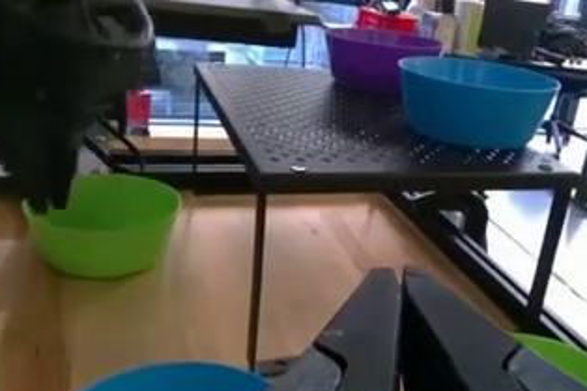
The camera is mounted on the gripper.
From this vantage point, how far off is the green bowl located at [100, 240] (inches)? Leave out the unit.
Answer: 17.7
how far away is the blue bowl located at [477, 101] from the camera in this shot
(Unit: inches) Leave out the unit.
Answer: 16.3
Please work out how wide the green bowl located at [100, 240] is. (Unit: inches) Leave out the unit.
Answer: 4.1
